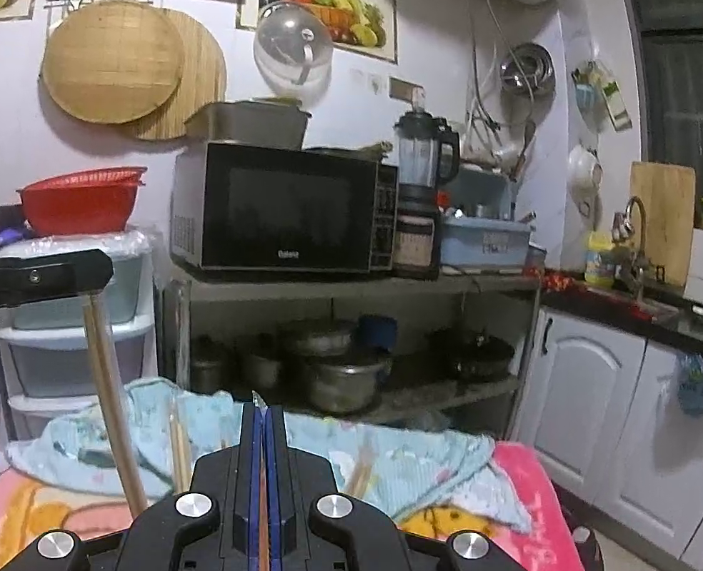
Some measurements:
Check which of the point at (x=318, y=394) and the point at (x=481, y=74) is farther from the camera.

point at (x=481, y=74)

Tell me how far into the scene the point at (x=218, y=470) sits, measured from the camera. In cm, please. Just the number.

9.0

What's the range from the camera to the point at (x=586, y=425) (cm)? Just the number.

126.7

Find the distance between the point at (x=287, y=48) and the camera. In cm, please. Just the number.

113.2

